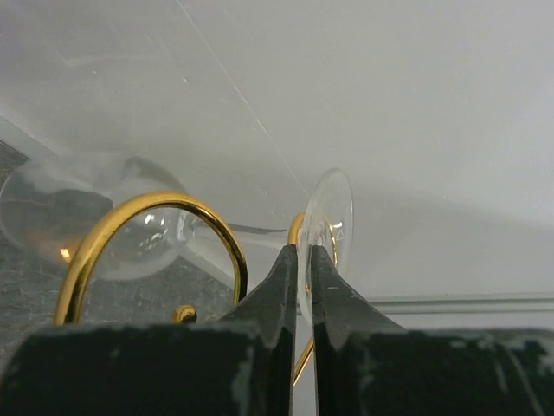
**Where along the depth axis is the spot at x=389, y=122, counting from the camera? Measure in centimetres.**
33.7 cm

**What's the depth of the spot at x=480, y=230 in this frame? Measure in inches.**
18.5 in

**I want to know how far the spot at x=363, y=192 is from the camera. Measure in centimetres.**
43.6 cm

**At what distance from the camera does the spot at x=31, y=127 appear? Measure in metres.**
0.404 m

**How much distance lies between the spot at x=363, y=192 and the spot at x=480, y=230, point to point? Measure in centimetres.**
17.7 cm

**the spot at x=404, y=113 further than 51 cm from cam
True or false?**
False

